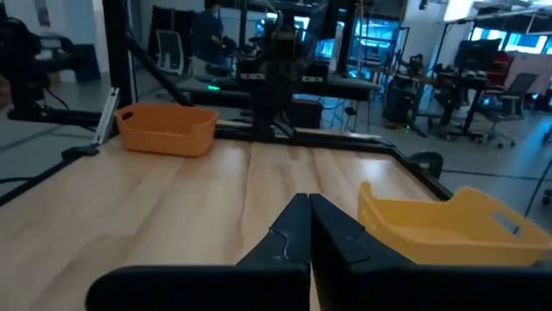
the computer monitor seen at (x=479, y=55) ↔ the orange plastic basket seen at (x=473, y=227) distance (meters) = 4.484
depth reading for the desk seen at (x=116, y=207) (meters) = 0.415
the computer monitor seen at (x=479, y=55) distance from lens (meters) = 3.829
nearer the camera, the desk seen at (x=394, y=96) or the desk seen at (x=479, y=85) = desk seen at (x=479, y=85)
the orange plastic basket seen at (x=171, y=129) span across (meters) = 0.198
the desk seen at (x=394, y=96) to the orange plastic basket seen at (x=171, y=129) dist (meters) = 4.522
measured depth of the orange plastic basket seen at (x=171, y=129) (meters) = 0.702
